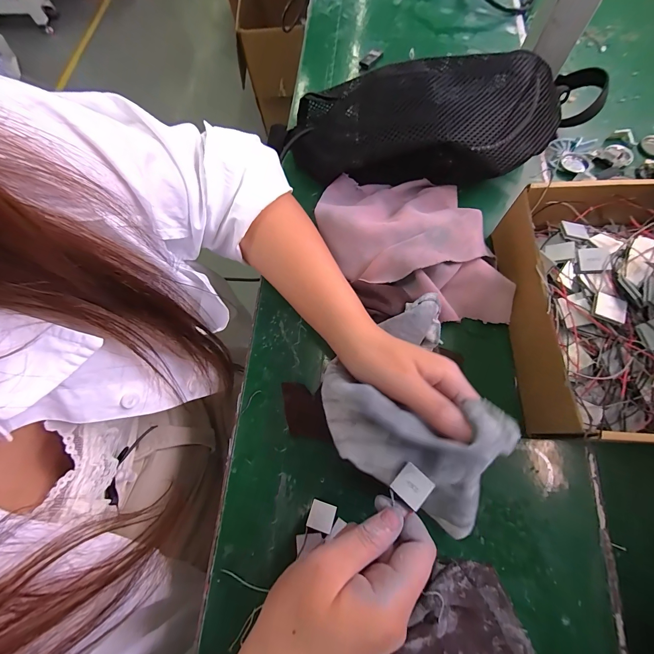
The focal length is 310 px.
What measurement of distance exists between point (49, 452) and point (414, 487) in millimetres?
228

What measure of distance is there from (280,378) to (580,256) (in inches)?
10.64

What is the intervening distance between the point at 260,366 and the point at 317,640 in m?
0.19

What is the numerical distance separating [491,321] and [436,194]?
0.477 feet

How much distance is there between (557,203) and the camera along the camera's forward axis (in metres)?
0.27

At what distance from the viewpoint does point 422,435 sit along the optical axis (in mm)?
179

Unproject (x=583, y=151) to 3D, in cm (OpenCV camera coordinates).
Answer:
(30.4, -20.8, 37.1)

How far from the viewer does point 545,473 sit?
9.98 inches

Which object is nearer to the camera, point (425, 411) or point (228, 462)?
point (425, 411)

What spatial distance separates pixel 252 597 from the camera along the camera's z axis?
0.781ft

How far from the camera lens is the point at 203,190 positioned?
256mm

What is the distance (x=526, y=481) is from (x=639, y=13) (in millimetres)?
679

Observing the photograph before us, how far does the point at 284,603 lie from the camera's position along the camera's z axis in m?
0.16

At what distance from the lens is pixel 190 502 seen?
14.76 inches

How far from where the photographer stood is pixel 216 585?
9.58 inches

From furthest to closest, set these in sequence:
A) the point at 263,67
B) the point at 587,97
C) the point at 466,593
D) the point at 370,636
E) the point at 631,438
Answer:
the point at 263,67 > the point at 587,97 > the point at 466,593 > the point at 631,438 > the point at 370,636

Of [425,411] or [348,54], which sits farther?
[348,54]

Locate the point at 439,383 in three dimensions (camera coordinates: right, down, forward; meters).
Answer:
(0.073, 0.037, 0.205)

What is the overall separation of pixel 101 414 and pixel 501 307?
12.57 inches

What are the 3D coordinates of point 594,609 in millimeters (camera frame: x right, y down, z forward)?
(192, 202, 225)

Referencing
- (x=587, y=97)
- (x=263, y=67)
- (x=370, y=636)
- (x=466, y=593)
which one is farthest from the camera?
(x=263, y=67)

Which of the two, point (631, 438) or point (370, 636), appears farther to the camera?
point (631, 438)

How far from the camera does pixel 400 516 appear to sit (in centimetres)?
18.6
